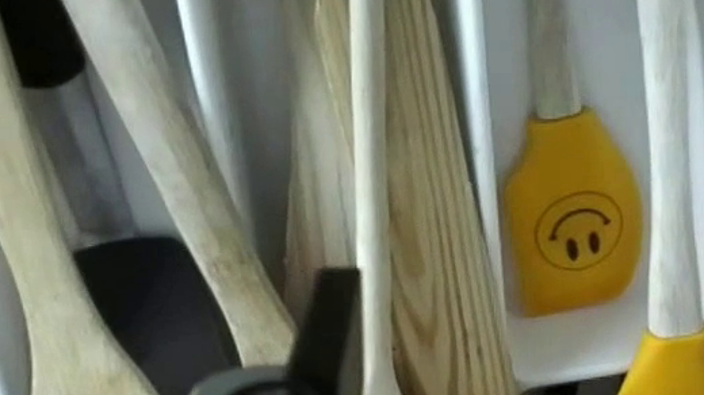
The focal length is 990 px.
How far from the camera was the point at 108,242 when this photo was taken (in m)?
0.392

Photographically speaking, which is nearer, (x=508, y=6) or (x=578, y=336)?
(x=508, y=6)

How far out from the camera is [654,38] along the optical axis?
339 millimetres

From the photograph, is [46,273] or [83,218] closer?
[46,273]

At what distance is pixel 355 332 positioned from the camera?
0.462 feet

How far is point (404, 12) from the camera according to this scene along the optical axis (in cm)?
33.1

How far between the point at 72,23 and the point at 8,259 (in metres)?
0.082

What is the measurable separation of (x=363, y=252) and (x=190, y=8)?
9.8 cm

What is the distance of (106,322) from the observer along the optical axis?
36.5cm

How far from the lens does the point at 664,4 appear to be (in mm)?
335

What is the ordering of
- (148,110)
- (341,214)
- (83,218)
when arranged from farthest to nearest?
1. (83,218)
2. (341,214)
3. (148,110)

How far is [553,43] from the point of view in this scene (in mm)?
363

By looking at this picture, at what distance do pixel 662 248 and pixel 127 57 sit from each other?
0.201m

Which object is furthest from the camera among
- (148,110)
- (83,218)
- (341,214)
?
(83,218)

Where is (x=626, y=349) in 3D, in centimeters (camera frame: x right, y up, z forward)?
(11.1, -6.2, 39.5)

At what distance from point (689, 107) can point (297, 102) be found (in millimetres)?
147

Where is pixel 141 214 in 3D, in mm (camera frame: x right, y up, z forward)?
(-80, -6, 389)

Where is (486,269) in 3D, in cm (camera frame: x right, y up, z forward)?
(5.0, -2.7, 36.0)

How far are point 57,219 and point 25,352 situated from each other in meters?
0.062

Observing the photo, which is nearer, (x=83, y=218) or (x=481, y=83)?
(x=481, y=83)

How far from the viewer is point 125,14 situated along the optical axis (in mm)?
320

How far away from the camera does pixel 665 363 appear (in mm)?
378

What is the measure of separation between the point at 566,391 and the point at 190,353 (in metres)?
0.162
